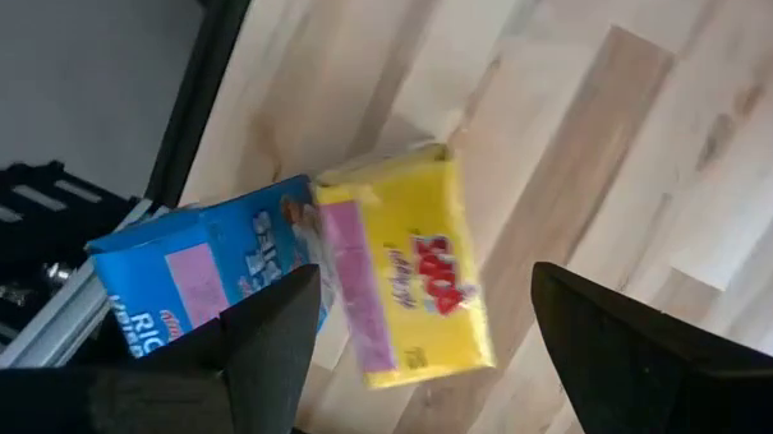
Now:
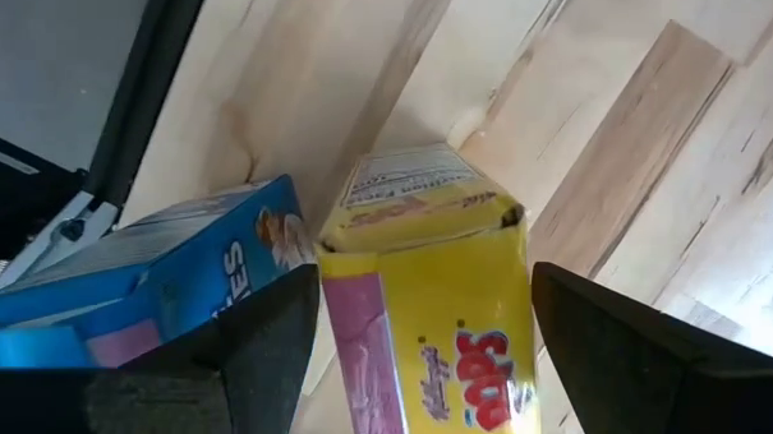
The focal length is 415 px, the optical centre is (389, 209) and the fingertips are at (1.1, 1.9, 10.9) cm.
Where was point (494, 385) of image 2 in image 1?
[444, 279]
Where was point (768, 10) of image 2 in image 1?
[697, 6]
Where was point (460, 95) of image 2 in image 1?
[443, 98]
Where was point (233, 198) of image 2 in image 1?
[261, 188]
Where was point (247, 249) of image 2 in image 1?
[273, 219]
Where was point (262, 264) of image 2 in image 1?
[285, 234]
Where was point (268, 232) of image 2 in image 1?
[290, 213]
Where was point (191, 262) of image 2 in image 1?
[229, 217]
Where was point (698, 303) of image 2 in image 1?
[674, 269]
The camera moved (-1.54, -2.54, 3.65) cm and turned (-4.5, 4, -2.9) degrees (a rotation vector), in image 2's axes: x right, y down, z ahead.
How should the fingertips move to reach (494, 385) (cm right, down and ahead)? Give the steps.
In image 1: (444, 279)
Lens distortion: small
Without the rotation = (444, 279) rotated by (4.5, -4, 2.9) degrees = (412, 247)
Shift in y = 247 - 385 = -138 px
Pixels from centre = 247 - 209 = 38 px
Depth = (focal length * move down - pixels from centre * move ahead) / shift = (415 * (-2.54) - 38 * 3.65) / (-138) = (-1054.1 - 138.7) / (-138) = -1192.8 / (-138) = 8.6 cm
Right of the camera = (x - centre x) * depth / focal length = (494 - 389) * 8.6 / 415 = 2.2 cm
Down from the camera = (y - centre y) * depth / focal length = (385 - 209) * 8.6 / 415 = 3.6 cm
From the fingertips = (right, down, depth) - fingertips = (2.2, 3.6, 8.6) - (1.1, 1.9, 10.9) = (1.1, 1.7, -2.3) cm
Between the fingers? maybe
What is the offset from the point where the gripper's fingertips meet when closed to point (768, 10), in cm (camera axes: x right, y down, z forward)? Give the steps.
In image 1: (697, 6)
Lens distortion: small
Without the rotation = (697, 6) rotated by (4.5, -4, 2.9) degrees = (676, -9)
Shift in x = 676 - 768 = -92 px
Pixels from centre = 676 - 389 = 287 px
Depth = (focal length * move right - pixels from centre * move ahead) / shift = (415 * (-1.54) - 287 * 3.65) / (-92) = (-639.1 - 1047.55) / (-92) = -1686.65 / (-92) = 18.3 cm
Right of the camera = (x - centre x) * depth / focal length = (768 - 389) * 18.3 / 415 = 16.7 cm
Down from the camera = (y - centre y) * depth / focal length = (10 - 209) * 18.3 / 415 = -8.8 cm
From the fingertips = (right, down, depth) - fingertips = (16.7, -8.8, 18.3) - (1.1, 1.9, 10.9) = (15.6, -10.7, 7.4) cm
Between the fingers? no
